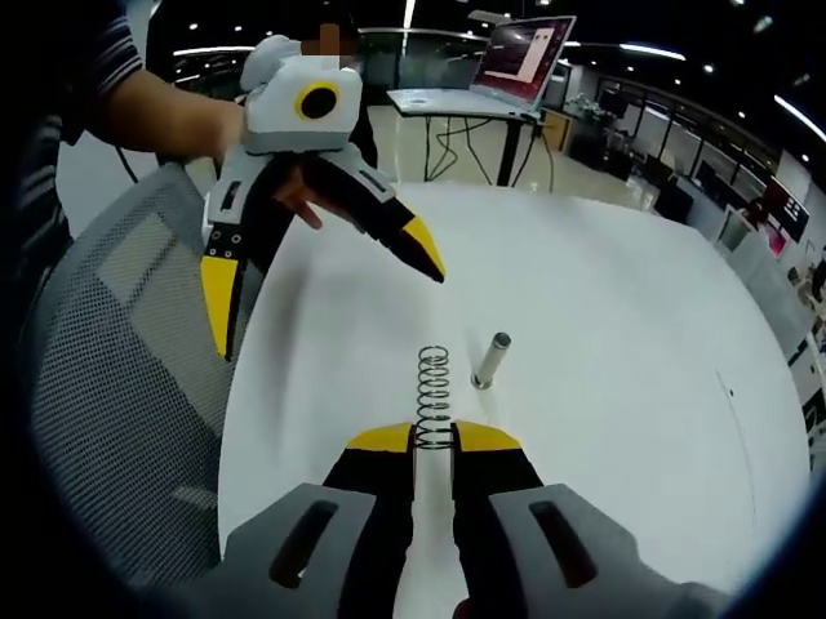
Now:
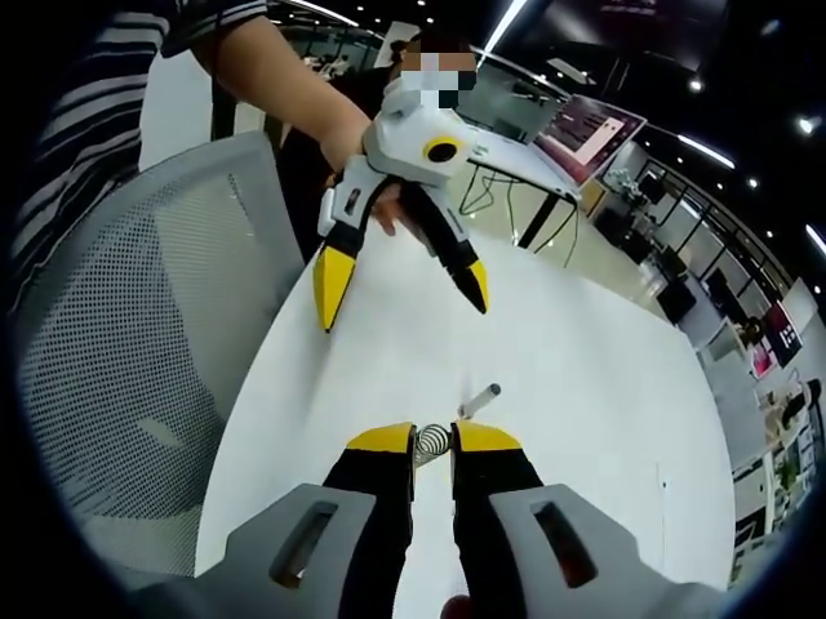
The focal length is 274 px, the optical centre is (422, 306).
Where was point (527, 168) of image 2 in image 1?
[470, 104]
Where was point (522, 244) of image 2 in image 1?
[499, 184]
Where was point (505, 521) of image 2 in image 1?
on the gripper
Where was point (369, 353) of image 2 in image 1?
[343, 345]
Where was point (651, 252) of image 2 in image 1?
[633, 165]
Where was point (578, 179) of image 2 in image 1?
[529, 97]
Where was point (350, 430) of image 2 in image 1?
[338, 440]
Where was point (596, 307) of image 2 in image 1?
[596, 223]
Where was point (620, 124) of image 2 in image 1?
[550, 31]
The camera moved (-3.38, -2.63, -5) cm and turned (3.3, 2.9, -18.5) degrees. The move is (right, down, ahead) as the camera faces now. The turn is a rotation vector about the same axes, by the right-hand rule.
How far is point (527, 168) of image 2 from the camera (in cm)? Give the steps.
Same point in image 1: (470, 104)
Lens distortion: too large to triangulate
Depth by eye ≈ 48.6 cm
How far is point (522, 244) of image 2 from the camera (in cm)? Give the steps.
Same point in image 1: (499, 184)
Lens distortion: too large to triangulate
Depth by eye ≈ 82.8 cm
